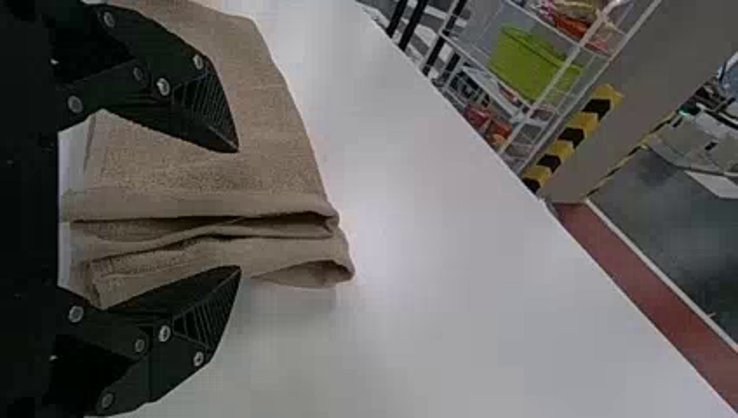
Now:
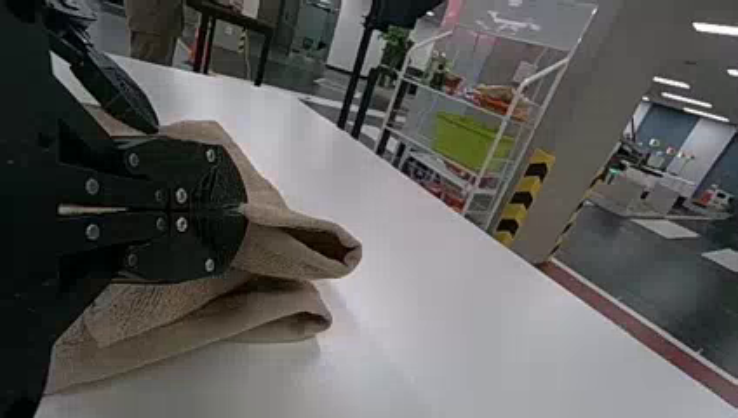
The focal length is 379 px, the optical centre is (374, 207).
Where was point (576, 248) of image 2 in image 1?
[616, 193]
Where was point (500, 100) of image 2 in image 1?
[578, 21]
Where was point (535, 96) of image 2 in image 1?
[620, 22]
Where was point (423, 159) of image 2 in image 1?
[476, 76]
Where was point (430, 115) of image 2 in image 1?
[494, 27]
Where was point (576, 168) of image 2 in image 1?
[643, 110]
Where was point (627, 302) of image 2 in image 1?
[652, 256]
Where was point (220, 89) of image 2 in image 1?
out of view
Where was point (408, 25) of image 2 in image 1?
out of view
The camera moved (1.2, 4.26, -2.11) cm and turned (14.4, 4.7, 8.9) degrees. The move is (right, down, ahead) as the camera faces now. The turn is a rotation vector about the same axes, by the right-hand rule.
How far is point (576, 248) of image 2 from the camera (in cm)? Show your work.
In image 1: (616, 193)
Lens distortion: small
Corrected for the turn = (616, 193) rotated by (-14.4, -4.7, -8.9) degrees = (579, 253)
Parallax in y = 253 − 248 = 5 px, too small to triangulate
Depth ≈ 361.3 cm
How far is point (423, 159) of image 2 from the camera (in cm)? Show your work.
In image 1: (476, 76)
Lens distortion: small
Corrected for the turn = (476, 76) rotated by (-14.4, -4.7, -8.9) degrees = (426, 166)
Parallax in y = 166 − 159 = 7 px, too small to triangulate
Depth ≈ 242.5 cm
